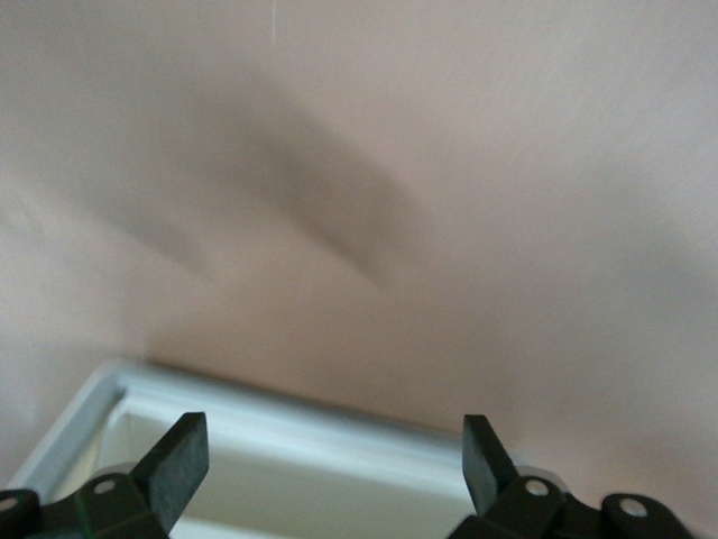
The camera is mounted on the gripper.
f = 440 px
Give an estimate of the distance between the surface at (668, 119) and the surface at (315, 395). [centimeters] Tell me briefly.
About 24.0cm apart.

Is the surface at (315, 395) farther from the camera than the surface at (655, 25), or is it the other way around? Tell me briefly.
Probably the surface at (315, 395).

At what distance from the camera does the surface at (126, 518) appear? [centimeters] Tell me briefly.
8.7cm.

Which one is less deep in the scene, the surface at (677, 316) or the surface at (396, 134)? Tell me briefly.
The surface at (396, 134) is closer to the camera.

Range to the surface at (668, 119)? [centimeters] Tell me briefly.
Roughly 17.9cm from the viewpoint.

Quick one: depth of the surface at (313, 172)? [centimeters] Tell me briefly.
Looks like 20.4cm.

Based on this photo, what's the distance between the surface at (655, 25) and the surface at (396, 134)? [centimeters] Tell me briefly.
Roughly 10.4cm in a straight line.

